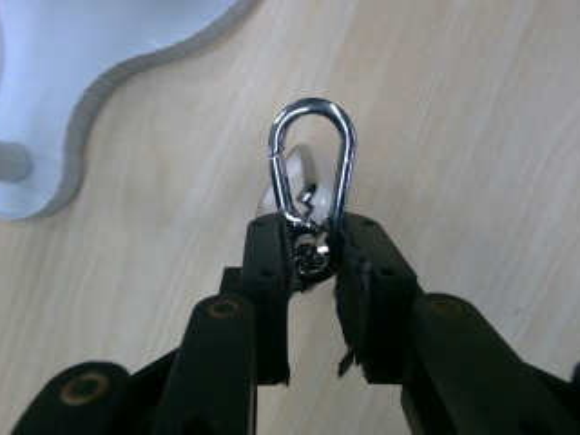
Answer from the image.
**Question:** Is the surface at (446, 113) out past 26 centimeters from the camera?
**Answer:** No

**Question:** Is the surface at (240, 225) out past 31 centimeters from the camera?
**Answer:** No

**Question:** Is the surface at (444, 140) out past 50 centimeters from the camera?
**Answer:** No

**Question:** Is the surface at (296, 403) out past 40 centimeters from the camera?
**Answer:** No

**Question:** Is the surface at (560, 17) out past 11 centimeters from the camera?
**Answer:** Yes

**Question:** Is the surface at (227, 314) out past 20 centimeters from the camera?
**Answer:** No

